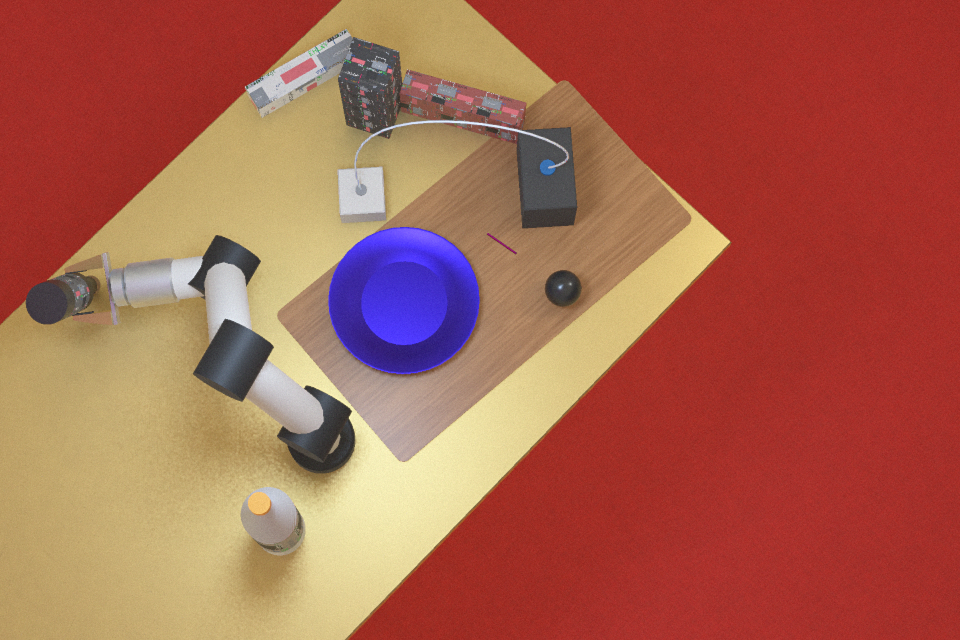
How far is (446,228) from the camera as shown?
296.6cm

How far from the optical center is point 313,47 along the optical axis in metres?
2.992

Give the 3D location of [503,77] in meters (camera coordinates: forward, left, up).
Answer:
(3.026, -0.037, 0.384)

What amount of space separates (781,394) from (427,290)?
3.233 ft

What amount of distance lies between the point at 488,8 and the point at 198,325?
1.182 m

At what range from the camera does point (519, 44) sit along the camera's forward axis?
3.808 m

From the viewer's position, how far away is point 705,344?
144.55 inches

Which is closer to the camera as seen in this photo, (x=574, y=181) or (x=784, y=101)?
(x=574, y=181)

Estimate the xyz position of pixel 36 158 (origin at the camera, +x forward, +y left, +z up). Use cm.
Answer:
(374.7, 86.9, 31.6)

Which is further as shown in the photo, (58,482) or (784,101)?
(784,101)

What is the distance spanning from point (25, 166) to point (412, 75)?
113.3 cm

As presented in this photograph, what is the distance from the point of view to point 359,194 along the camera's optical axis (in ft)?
9.583

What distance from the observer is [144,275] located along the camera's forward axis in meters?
2.768

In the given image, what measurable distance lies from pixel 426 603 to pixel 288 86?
3.545ft

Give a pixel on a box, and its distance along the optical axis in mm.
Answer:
(299, 74), 2981 mm

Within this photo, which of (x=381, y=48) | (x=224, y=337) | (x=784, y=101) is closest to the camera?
(x=224, y=337)

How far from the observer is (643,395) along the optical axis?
3648 mm

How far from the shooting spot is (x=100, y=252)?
2957mm
